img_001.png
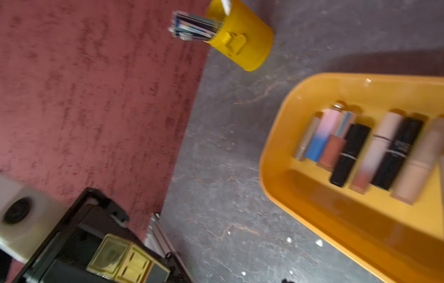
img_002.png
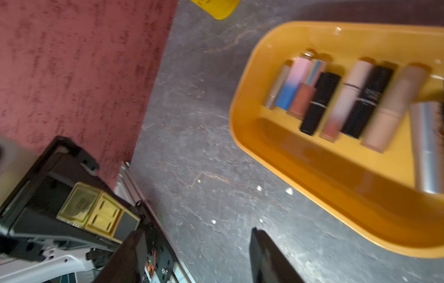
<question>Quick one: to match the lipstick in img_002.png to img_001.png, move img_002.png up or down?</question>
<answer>down</answer>
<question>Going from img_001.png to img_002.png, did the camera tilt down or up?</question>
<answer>down</answer>
